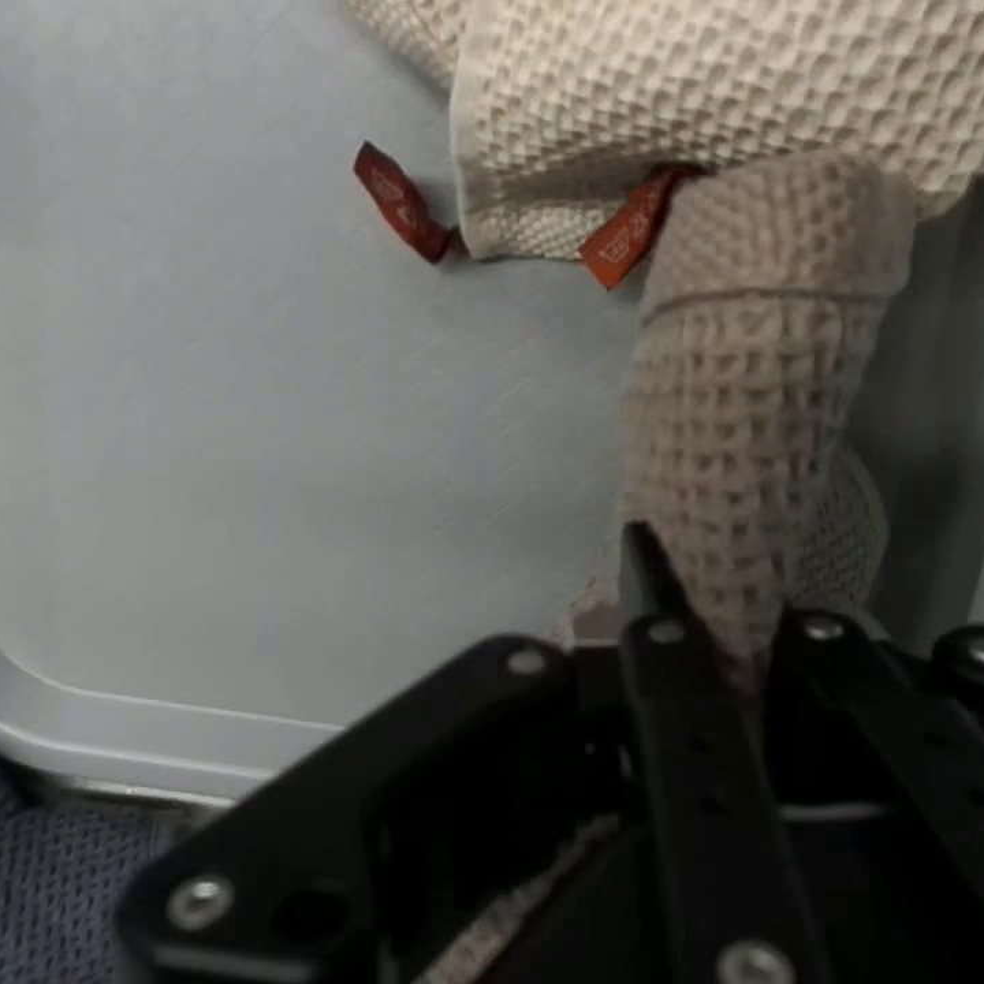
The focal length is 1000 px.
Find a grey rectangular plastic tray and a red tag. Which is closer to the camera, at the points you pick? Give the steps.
Grey rectangular plastic tray: at (239, 473), depth ≈ 28.4 cm
Red tag: at (397, 196), depth ≈ 23.6 cm
Compare the depths: 23.6 < 28.4
Closer: red tag
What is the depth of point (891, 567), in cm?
27.1
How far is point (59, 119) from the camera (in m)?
0.257
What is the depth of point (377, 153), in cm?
23.8
